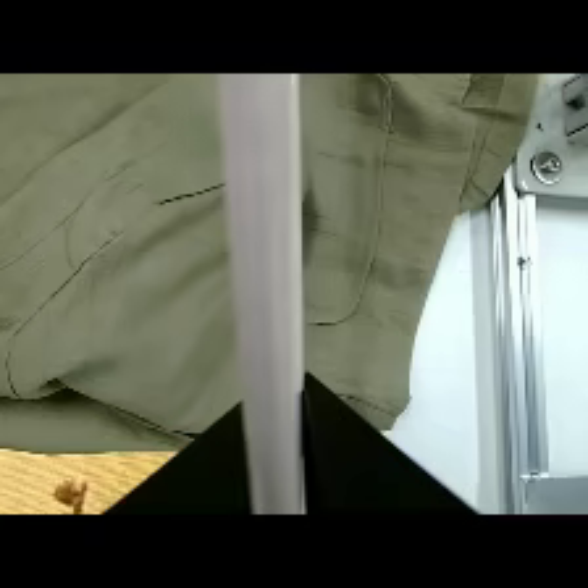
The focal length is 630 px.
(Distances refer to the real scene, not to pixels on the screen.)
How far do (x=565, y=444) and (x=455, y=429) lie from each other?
0.241ft

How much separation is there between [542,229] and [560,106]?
0.08 meters

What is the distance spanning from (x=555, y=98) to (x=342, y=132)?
14.5cm

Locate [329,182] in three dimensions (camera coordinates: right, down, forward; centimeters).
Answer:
(2.8, -6.3, 32.5)

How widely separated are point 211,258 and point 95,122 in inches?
3.39

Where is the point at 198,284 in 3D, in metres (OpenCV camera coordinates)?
(-0.035, -0.009, 0.291)

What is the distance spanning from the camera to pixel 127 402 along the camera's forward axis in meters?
0.28

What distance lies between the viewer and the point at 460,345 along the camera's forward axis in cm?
35.1

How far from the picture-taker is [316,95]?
329 mm

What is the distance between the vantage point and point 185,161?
0.30 metres

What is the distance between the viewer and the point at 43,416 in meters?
0.28

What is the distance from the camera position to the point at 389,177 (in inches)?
13.38

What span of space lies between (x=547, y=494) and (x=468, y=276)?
130 millimetres

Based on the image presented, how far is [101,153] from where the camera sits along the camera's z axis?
295mm

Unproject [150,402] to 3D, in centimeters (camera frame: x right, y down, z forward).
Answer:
(-5.4, 4.4, 27.8)

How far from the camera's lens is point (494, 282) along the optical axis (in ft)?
1.18

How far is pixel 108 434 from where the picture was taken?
0.29m

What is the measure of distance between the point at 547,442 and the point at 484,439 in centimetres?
4.0
